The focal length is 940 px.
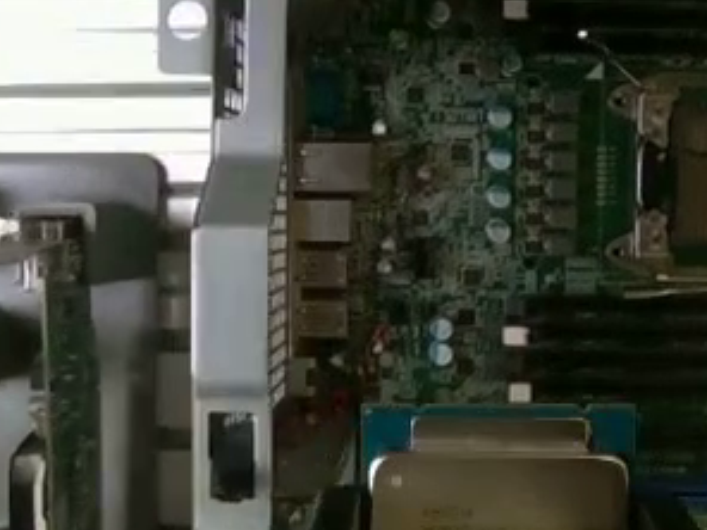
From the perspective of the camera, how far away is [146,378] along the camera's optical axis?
38.1cm

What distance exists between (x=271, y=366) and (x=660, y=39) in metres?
0.214

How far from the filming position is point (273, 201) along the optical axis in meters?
0.208

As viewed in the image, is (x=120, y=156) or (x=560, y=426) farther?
(x=120, y=156)

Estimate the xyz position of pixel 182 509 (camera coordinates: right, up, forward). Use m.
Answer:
(-0.068, -0.098, 0.383)

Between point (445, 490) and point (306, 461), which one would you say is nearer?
point (445, 490)

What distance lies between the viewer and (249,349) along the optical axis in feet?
0.669

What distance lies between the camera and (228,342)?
8.04 inches

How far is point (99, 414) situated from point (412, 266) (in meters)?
0.128

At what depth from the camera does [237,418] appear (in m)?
0.206

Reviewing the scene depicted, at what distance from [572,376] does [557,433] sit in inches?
8.34

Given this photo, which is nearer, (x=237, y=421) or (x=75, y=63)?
(x=237, y=421)

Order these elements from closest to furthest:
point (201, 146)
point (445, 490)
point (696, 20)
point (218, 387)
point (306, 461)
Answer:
point (445, 490) < point (218, 387) < point (306, 461) < point (696, 20) < point (201, 146)

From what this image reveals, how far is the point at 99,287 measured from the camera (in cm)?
38.1

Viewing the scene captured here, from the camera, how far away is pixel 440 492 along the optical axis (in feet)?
0.446

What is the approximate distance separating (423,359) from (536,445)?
21.6 cm

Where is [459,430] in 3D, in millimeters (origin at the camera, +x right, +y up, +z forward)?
(16, -25, 142)

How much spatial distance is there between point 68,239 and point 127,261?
0.179 ft

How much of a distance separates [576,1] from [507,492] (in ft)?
0.818

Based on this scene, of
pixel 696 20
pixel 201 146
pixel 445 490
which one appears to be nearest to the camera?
pixel 445 490

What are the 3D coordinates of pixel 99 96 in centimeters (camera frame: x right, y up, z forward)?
(-10.0, 6.7, 37.8)

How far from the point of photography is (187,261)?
37.8 centimetres

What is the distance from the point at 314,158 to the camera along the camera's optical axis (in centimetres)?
32.5
